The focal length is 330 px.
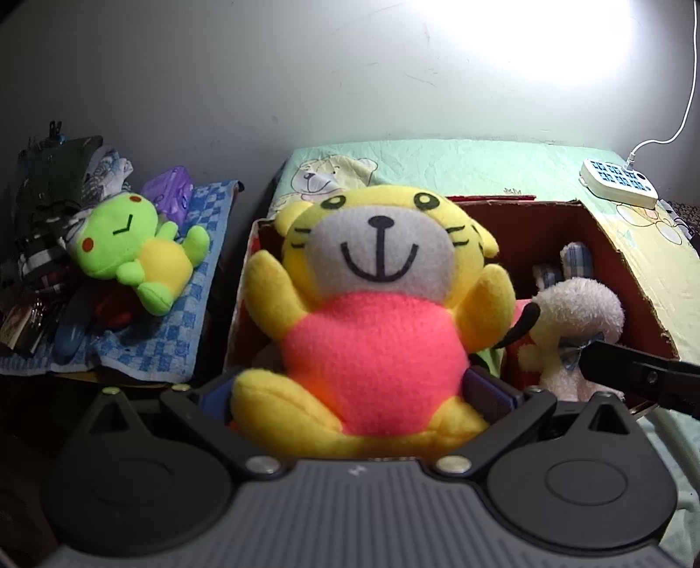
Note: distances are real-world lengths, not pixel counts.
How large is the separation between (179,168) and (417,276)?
21.96 inches

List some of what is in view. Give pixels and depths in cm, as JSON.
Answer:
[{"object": "red cardboard box", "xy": [625, 273], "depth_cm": 19.3}, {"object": "yellow tiger plush", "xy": [372, 306], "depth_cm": 14.8}, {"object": "blue checked towel", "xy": [193, 306], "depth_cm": 38.6}, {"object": "light green frog plush", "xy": [131, 257], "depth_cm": 33.0}]

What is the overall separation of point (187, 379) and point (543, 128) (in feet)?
2.59

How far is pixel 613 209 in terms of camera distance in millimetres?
436

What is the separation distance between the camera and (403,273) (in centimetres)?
15.3

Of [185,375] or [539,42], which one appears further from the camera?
[539,42]

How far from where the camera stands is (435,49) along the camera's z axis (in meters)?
0.46

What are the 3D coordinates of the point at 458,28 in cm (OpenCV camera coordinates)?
(17.4, -46.7, 42.1)

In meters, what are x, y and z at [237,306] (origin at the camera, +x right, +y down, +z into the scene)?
(-0.075, 0.010, 0.190)

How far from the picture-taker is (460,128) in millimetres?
584

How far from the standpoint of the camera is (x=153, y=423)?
78 mm

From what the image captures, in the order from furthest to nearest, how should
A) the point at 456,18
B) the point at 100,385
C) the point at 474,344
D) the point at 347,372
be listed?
the point at 456,18
the point at 100,385
the point at 474,344
the point at 347,372

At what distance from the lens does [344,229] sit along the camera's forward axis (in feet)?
0.54

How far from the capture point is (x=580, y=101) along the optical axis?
0.50 metres

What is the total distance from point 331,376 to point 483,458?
0.262ft

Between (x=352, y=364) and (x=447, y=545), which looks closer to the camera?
(x=447, y=545)

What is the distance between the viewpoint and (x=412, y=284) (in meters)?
0.15

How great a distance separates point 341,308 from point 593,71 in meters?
0.74
